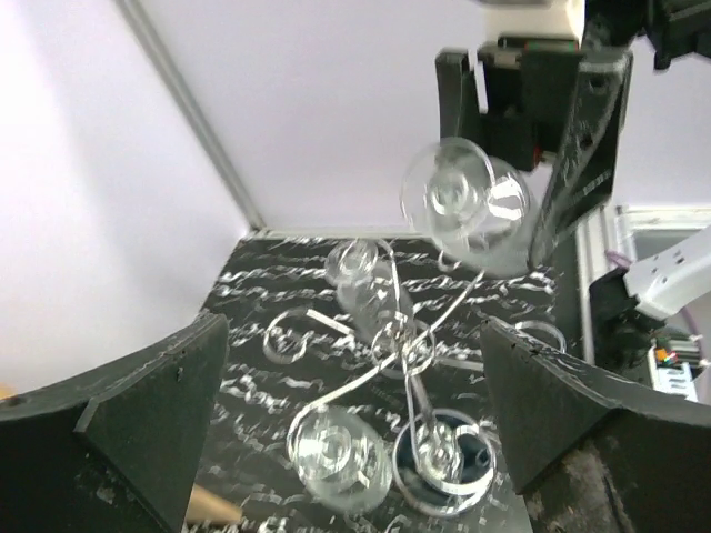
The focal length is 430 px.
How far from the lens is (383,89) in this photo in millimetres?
757

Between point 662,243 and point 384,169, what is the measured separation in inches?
20.51

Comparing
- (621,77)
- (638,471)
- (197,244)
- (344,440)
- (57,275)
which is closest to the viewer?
(638,471)

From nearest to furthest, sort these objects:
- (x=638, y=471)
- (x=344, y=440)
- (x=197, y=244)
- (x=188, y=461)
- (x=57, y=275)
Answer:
(x=638, y=471), (x=188, y=461), (x=344, y=440), (x=57, y=275), (x=197, y=244)

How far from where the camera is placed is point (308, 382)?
75.2cm

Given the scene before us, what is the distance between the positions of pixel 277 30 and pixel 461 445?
72.0 cm

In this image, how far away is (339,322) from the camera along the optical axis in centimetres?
81.7

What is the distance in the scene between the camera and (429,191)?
23.9cm

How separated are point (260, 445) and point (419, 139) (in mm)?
611

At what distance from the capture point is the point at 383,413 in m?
0.68

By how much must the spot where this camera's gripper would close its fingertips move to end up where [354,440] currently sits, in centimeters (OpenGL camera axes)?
(0.0, -10.7, -17.3)

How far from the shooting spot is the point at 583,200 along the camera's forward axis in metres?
0.28

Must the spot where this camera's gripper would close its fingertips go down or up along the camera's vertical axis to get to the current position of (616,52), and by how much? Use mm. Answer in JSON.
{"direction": "up", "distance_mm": 135}

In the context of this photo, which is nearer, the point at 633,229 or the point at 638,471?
the point at 638,471

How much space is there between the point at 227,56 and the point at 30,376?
2.003 feet

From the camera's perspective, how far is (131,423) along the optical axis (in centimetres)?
8.6

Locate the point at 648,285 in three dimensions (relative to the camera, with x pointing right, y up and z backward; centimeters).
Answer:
(34.8, -1.8, -51.2)

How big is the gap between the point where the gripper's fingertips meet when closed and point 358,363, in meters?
0.62

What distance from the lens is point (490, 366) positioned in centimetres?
13.9

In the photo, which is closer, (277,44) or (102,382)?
(102,382)

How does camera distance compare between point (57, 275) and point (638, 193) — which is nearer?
point (57, 275)

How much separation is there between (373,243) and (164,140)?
0.46 meters

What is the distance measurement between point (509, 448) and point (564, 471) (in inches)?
1.29

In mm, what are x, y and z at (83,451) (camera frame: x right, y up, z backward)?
(-45, -30, -71)

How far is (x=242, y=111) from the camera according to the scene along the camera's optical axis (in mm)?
865

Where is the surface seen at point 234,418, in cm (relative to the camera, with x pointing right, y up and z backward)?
(-21.0, -25.4, -74.3)

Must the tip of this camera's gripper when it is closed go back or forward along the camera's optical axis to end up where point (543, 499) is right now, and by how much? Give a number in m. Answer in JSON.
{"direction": "back", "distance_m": 0.050}
